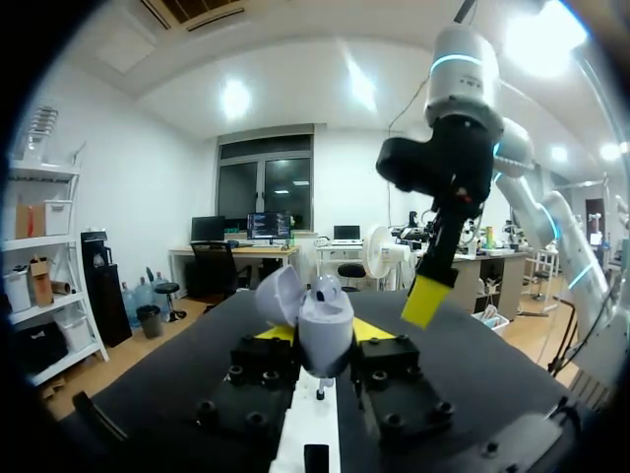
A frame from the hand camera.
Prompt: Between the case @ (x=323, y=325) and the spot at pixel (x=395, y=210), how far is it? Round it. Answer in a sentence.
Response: A straight line from the spot at pixel (x=395, y=210) to the case @ (x=323, y=325) would be 2.9 metres long.

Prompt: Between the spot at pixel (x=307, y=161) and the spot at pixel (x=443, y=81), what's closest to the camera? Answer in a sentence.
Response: Between the spot at pixel (x=307, y=161) and the spot at pixel (x=443, y=81), the one closer to the camera is the spot at pixel (x=443, y=81).

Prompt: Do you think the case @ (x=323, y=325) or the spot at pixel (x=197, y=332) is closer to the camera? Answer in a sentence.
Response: The nearer to the camera, of the case @ (x=323, y=325) and the spot at pixel (x=197, y=332), is the case @ (x=323, y=325).

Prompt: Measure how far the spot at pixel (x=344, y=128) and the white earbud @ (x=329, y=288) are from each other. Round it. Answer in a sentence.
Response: The vector from the spot at pixel (x=344, y=128) to the white earbud @ (x=329, y=288) has a length of 3.2 metres.

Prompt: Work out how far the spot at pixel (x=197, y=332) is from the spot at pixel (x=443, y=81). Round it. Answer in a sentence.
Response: The spot at pixel (x=443, y=81) lies at a distance from the spot at pixel (x=197, y=332) of about 0.6 metres.

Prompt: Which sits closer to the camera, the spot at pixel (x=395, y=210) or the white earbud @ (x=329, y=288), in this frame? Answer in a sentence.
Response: Between the spot at pixel (x=395, y=210) and the white earbud @ (x=329, y=288), the one closer to the camera is the white earbud @ (x=329, y=288).

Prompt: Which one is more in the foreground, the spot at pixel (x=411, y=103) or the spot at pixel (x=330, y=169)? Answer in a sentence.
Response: Comparing the spot at pixel (x=411, y=103) with the spot at pixel (x=330, y=169), the nearer to the camera is the spot at pixel (x=411, y=103).

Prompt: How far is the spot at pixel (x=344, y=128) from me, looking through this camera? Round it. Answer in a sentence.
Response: Measured from the camera, the spot at pixel (x=344, y=128) is 2.8 metres away.

